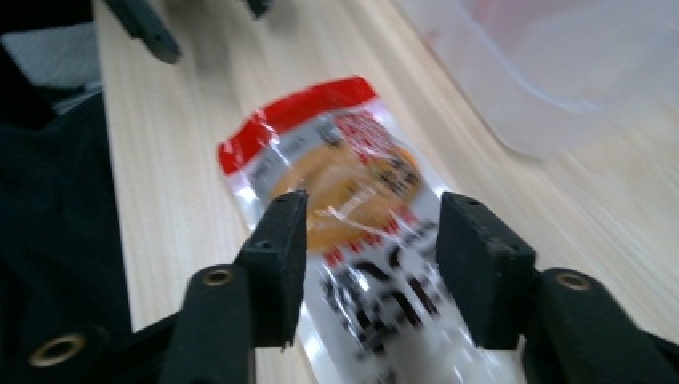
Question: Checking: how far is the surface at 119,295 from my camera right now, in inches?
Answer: 8.4 inches

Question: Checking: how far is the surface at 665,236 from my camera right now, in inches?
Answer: 6.0 inches

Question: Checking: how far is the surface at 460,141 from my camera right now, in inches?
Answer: 7.3 inches

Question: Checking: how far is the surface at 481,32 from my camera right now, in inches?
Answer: 5.9 inches

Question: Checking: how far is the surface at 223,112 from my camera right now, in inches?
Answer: 8.3 inches

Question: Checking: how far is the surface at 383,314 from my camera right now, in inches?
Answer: 5.3 inches

